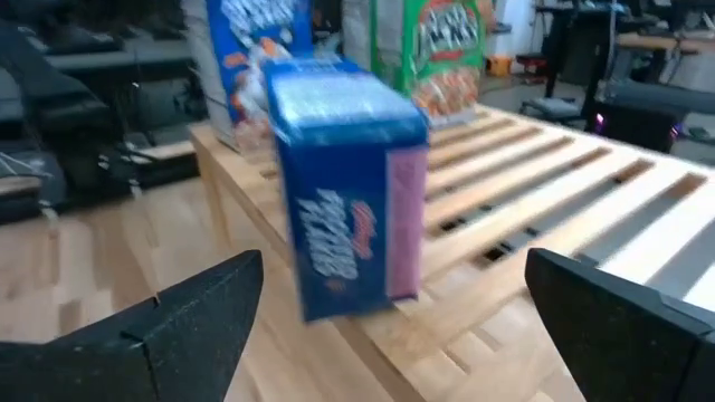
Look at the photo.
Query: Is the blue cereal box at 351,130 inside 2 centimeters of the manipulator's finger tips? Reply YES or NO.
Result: NO
